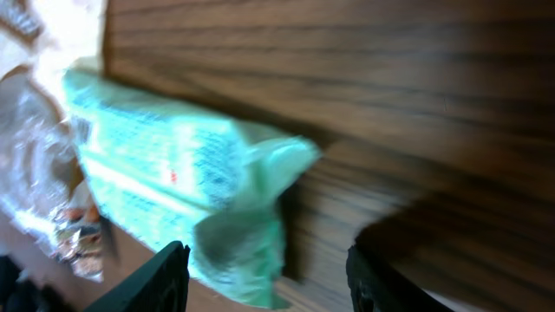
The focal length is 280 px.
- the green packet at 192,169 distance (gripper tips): 4.3 cm
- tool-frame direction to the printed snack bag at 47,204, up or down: down
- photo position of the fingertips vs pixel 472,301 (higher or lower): higher
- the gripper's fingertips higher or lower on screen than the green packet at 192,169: lower
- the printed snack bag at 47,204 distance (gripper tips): 16.7 cm
